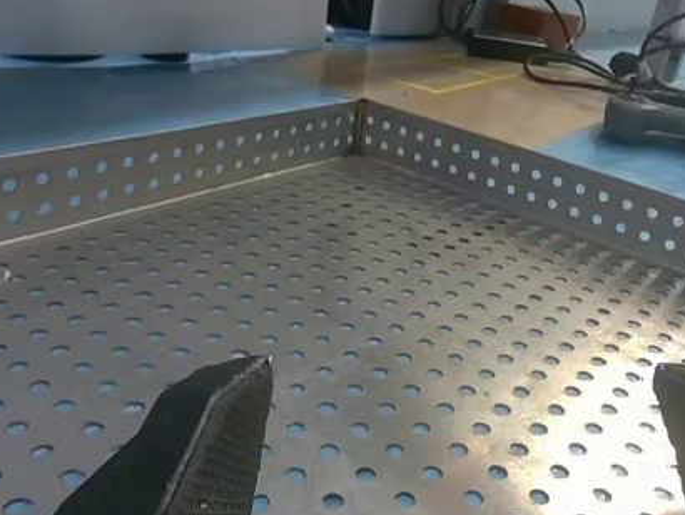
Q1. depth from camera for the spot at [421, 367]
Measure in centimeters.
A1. 24.8 cm.

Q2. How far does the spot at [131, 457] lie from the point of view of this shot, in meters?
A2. 0.073 m.

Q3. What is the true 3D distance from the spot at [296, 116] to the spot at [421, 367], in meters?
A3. 0.233 m.

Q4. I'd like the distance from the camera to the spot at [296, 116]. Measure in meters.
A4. 0.432 m.

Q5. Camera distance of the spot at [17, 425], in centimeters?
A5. 21.1 cm.

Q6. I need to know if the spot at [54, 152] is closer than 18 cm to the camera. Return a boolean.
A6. False

